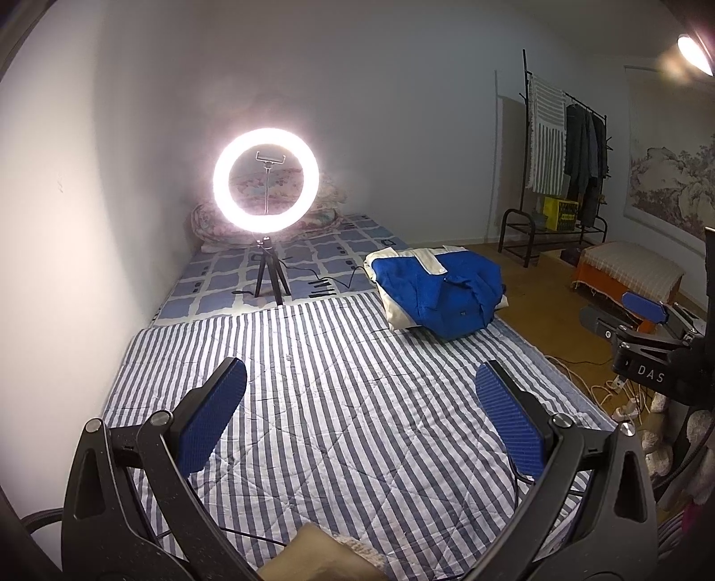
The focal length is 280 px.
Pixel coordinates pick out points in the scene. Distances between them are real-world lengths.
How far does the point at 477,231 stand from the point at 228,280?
1.949m

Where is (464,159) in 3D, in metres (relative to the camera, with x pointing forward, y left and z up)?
(1.812, -0.798, 0.933)

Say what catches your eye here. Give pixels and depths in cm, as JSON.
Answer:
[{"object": "tripod", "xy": [267, 179], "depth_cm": 56.0}, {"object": "striped quilt", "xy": [322, 385], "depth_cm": 44.4}]

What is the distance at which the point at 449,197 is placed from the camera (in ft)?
6.256

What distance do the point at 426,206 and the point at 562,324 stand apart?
3.977ft

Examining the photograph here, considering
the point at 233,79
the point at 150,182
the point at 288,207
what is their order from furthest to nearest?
the point at 233,79
the point at 150,182
the point at 288,207

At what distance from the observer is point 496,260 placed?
1836mm

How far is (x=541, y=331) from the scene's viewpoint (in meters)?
1.065

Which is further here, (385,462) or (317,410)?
(317,410)

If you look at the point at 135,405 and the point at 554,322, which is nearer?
the point at 135,405

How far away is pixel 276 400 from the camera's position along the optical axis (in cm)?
41.0

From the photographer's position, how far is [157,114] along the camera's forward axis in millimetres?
715

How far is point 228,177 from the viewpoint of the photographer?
53.1cm

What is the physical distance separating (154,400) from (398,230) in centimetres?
175.7

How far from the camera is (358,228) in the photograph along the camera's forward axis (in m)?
1.362

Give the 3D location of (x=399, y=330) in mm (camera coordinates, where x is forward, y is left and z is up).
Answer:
(587, -88, -100)

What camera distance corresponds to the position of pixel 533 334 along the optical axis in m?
1.051

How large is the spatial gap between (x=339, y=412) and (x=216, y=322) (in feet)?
1.298
